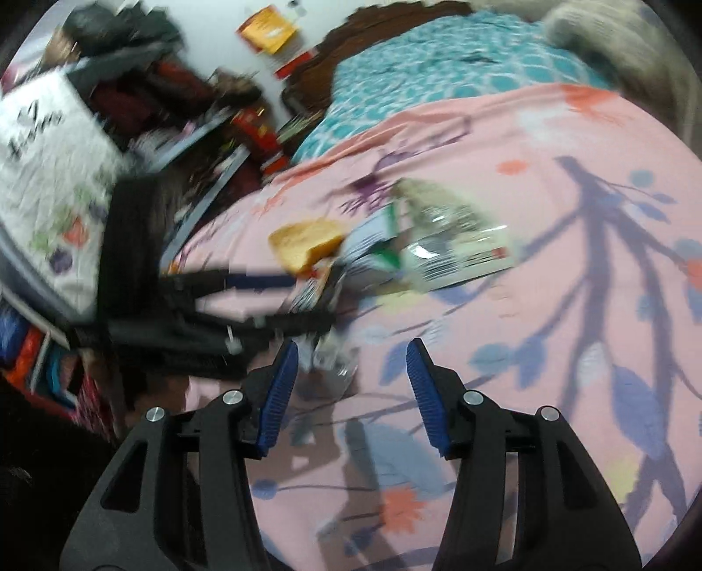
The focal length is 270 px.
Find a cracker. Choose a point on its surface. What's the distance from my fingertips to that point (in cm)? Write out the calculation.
Where the fingertips would meet: at (352, 357), depth ~ 12.9 cm
Cracker: at (307, 246), depth ~ 27.0 cm
Ahead = object depth - fingertip depth = 27.0 - 12.9 = 14.1 cm
Right of the fingertips ~ -4.4 cm
Down from the fingertips ~ -7.3 cm
Straight-line distance = sqrt(ahead**2 + right**2 + down**2) = sqrt(14.1**2 + (-4.4)**2 + (-7.3)**2) = 16.5 cm
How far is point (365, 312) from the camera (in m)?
0.188
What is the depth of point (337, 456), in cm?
12.9
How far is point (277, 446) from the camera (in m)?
0.151
